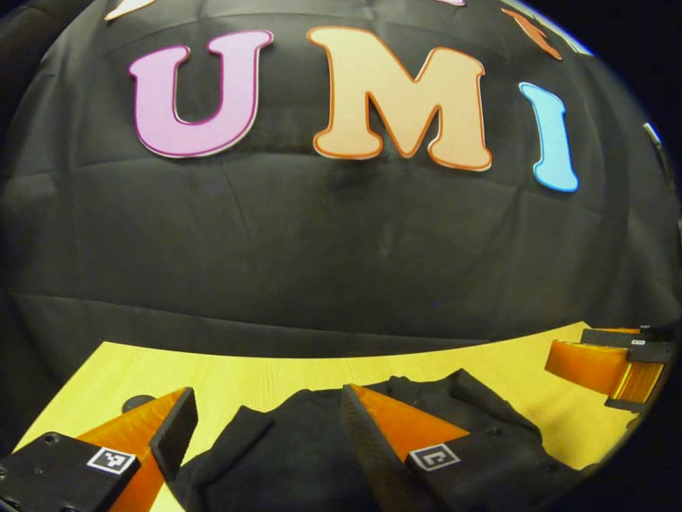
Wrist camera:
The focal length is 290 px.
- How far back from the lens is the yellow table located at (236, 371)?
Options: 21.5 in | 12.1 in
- 12.1 in
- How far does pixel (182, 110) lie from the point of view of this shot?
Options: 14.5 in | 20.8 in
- 14.5 in
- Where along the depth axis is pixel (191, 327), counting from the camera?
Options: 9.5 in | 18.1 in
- 18.1 in
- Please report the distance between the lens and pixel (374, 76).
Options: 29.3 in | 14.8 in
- 14.8 in
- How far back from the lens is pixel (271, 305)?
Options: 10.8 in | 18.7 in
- 18.7 in
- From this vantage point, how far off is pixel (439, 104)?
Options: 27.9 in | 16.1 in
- 16.1 in
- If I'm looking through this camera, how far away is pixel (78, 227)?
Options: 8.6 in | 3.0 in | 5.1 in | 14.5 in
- 14.5 in
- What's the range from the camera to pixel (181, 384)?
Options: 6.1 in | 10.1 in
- 10.1 in
